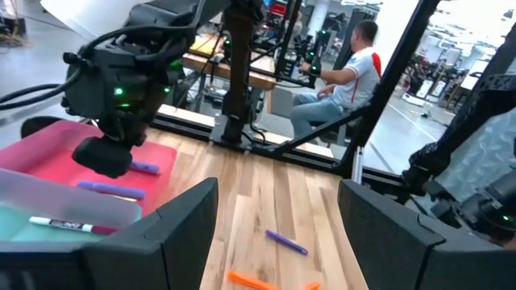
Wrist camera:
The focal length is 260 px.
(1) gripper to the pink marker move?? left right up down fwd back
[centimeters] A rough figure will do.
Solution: The fingertips need to go 30 cm to the left, 20 cm down and 24 cm forward.
